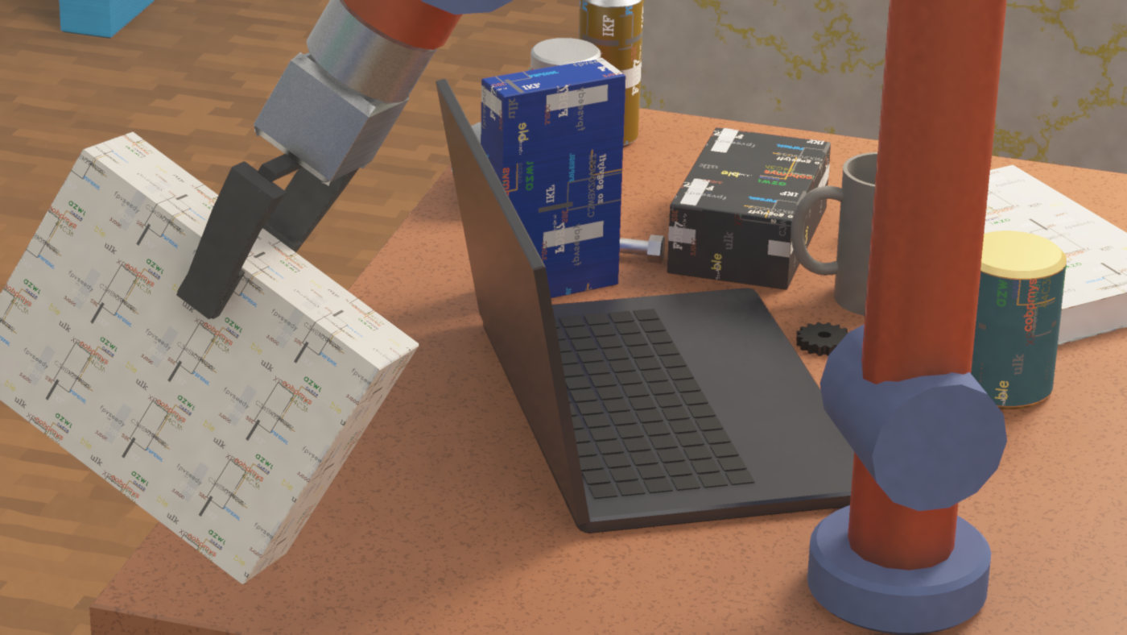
Q1. If you stretched a string from the gear located at <819, 338> straight to the box located at <183, 378>, how long would it be? (Unit: m) Reply in plain English.
A1. Approximately 0.67 m.

Q2. How far do you reckon the spot at pixel <621, 294> is from the can located at <1018, 317>? (Unit: m) Reply in plain English.
A2. About 0.33 m.

Q3. How distant is the spot at pixel <658, 105> from the spot at pixel <726, 0>? (Unit: m) Reply in plain English.
A3. About 0.13 m apart.

Q4. Camera-wise, the gear located at <819, 338> or the box located at <183, 378>, which is closer? Reply in plain English.
A4. The box is nearer the lens.

Q5. what depth is the spot at pixel <555, 259> at
(Unit: m) Reply in plain English.
A5. Approximately 2.30 m.

